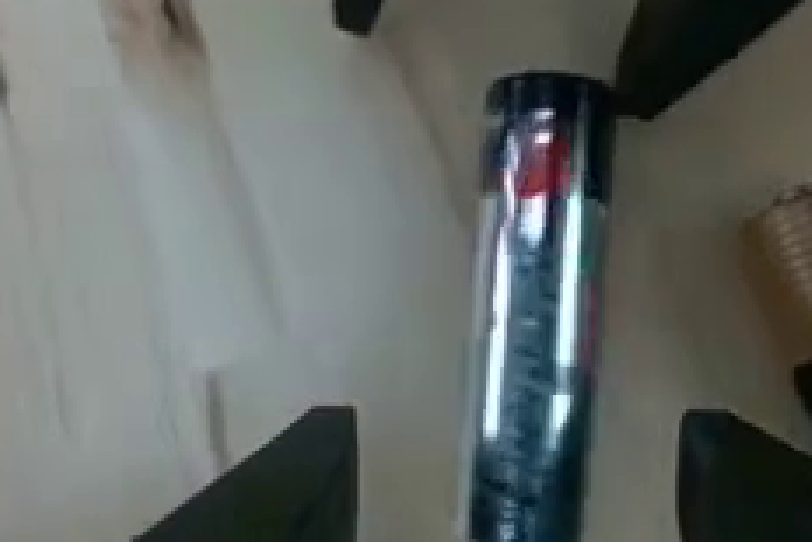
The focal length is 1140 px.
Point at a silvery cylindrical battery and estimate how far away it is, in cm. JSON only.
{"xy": [547, 155], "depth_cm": 11.8}
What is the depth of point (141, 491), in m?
0.122
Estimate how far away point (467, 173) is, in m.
0.128
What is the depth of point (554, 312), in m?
0.115
